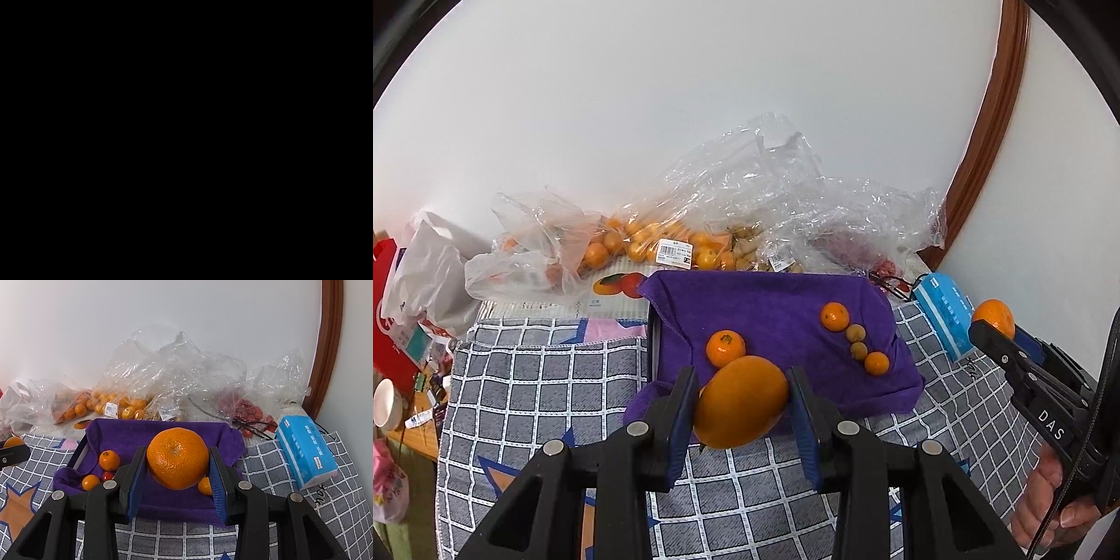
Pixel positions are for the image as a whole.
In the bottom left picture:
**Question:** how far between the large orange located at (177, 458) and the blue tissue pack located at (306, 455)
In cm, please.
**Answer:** ~28.8 cm

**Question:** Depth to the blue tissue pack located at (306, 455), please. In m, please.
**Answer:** ~0.253 m

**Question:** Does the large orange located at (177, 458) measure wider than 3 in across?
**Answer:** nope

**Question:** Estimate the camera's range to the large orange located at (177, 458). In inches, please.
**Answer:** ~3.9 in

